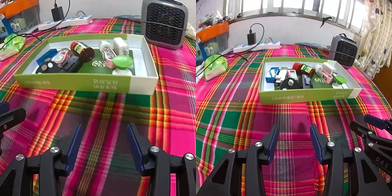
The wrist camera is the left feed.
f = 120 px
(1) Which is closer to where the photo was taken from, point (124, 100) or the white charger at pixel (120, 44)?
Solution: point (124, 100)
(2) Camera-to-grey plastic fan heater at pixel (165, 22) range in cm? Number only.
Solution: 20.6
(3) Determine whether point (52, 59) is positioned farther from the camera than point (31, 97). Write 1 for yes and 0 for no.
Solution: 1
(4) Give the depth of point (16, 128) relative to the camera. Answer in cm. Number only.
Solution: 15.2
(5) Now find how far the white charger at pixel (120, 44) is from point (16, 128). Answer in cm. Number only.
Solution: 23.1
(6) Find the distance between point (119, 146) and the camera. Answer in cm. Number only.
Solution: 12.8
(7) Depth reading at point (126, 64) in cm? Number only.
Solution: 17.1
